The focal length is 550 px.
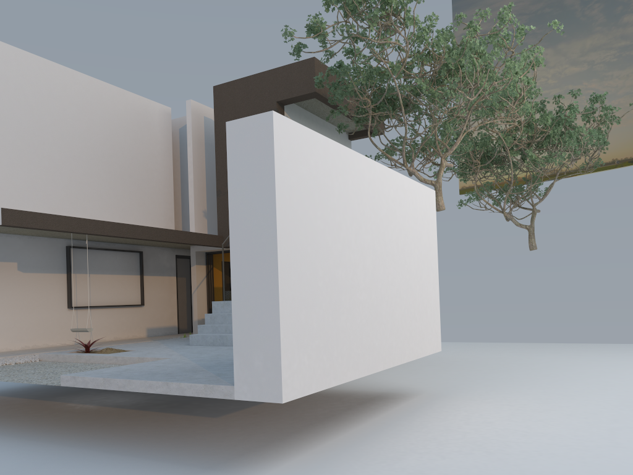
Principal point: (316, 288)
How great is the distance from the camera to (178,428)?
643 cm

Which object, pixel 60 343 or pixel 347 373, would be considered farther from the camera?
pixel 60 343

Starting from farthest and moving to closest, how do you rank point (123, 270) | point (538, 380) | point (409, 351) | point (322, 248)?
point (123, 270) → point (538, 380) → point (409, 351) → point (322, 248)

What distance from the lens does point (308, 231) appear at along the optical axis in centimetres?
482

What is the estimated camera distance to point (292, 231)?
15.1 ft

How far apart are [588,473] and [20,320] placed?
986 centimetres

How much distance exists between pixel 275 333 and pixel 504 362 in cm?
828

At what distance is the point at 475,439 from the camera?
5491 millimetres

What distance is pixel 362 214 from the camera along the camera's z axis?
5.82 meters

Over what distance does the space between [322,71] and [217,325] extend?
6.04 meters

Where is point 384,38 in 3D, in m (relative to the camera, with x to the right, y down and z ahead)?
(1.15, -4.28, 9.30)

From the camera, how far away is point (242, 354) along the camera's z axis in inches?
180

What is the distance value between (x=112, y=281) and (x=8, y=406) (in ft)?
14.4

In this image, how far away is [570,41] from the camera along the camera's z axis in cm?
1937

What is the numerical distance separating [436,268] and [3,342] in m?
7.91

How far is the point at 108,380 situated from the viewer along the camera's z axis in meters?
5.40

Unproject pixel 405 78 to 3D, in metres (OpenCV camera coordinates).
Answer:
(1.54, -3.62, 9.40)

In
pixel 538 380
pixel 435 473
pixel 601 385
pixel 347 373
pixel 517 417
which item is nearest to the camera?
pixel 435 473

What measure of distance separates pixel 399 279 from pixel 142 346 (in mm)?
4927

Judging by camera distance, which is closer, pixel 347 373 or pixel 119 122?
pixel 347 373

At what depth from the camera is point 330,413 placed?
22.9ft

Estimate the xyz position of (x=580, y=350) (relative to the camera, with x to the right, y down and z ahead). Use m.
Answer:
(6.34, 1.48, 13.10)

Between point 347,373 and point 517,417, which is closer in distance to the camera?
point 347,373
